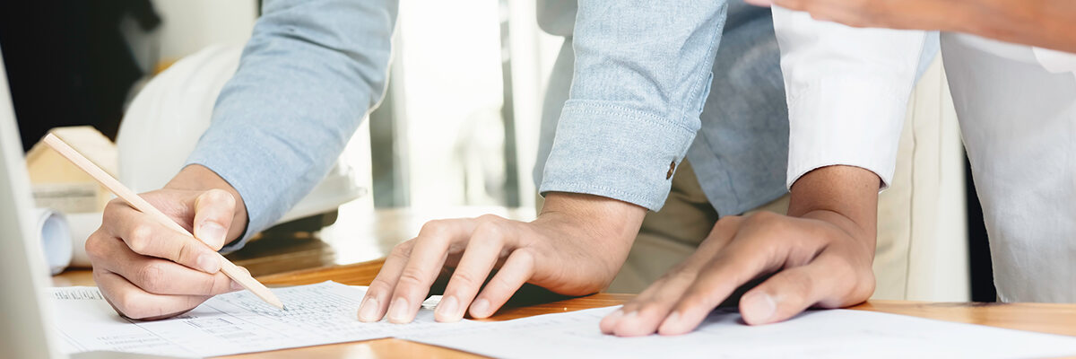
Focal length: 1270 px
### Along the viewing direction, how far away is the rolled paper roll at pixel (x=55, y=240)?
Roughly 106.2 cm.

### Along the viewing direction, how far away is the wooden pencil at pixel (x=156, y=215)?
Roughly 74.4 cm.

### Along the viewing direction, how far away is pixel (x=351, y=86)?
Roughly 112.9 cm.

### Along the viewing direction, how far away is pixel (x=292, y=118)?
Roughly 104.6 cm.

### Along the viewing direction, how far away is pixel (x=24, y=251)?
Roughly 40.3 cm.

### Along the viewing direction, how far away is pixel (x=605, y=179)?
Roughly 83.7 cm.

